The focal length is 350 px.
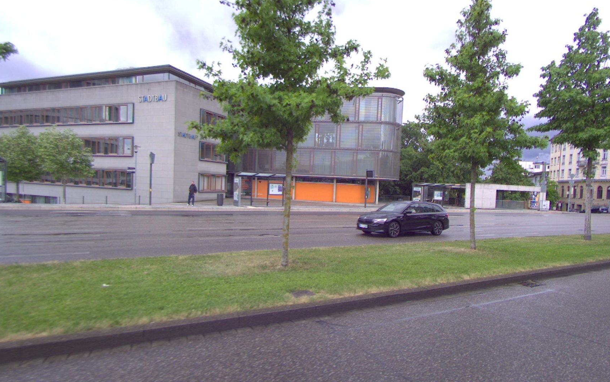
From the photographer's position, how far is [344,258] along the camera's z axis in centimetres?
760

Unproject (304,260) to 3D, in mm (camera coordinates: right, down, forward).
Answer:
(-8, 1438, 7498)

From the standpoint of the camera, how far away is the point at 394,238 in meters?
13.2

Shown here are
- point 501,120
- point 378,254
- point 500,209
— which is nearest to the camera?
point 378,254

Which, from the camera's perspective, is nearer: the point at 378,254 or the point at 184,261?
the point at 184,261

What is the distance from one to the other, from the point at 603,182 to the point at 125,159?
86.9 metres

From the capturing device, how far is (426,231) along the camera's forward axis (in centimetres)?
1606

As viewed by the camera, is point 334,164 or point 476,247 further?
point 334,164

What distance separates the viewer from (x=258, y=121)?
6669 millimetres

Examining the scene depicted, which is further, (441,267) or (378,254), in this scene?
(378,254)

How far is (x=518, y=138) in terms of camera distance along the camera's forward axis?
9080 millimetres

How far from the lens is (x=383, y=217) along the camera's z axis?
569 inches

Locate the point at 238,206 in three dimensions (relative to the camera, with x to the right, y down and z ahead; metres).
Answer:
(-4.98, 1.10, 26.71)

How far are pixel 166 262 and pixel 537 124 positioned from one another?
47.3 feet

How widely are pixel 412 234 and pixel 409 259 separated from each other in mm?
7469

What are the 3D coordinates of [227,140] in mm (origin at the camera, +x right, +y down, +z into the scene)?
(-1546, -970, 7117)

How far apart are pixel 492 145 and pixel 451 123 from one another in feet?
4.99

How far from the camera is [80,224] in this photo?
1459 centimetres

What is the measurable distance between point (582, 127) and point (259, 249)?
12.0 meters

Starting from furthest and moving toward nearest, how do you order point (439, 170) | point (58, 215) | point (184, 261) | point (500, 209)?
1. point (439, 170)
2. point (500, 209)
3. point (58, 215)
4. point (184, 261)

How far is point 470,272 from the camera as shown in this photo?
6.36 m

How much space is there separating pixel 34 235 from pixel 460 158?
1292 centimetres

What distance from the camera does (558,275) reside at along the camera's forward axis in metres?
6.90
